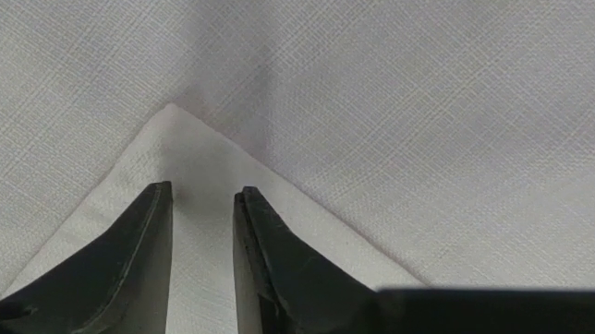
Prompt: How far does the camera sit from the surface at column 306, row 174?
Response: I'd estimate 16.3 centimetres.

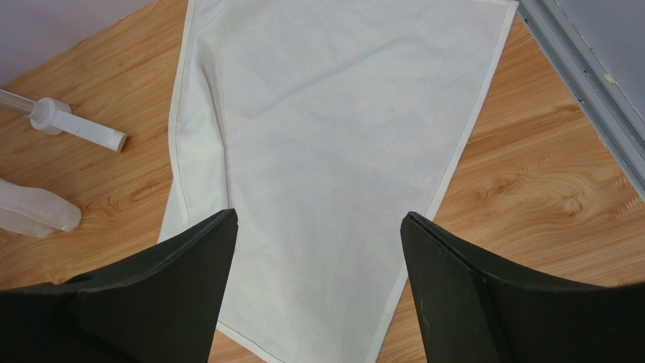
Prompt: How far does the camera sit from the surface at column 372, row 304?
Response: I'd estimate 33.5 centimetres.

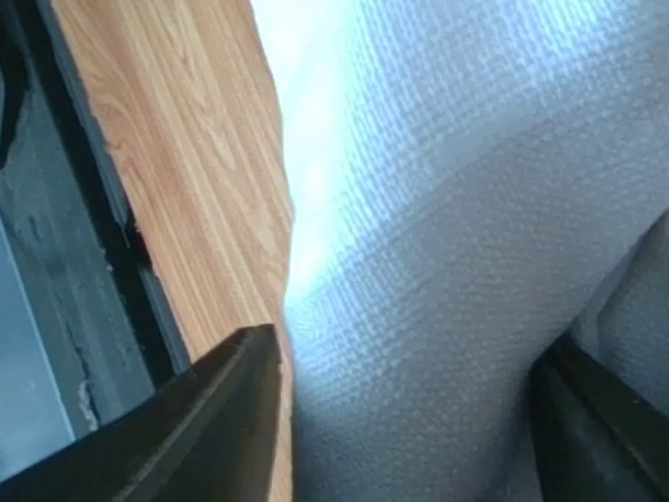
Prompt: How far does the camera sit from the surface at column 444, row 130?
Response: I'd estimate 11.0 centimetres.

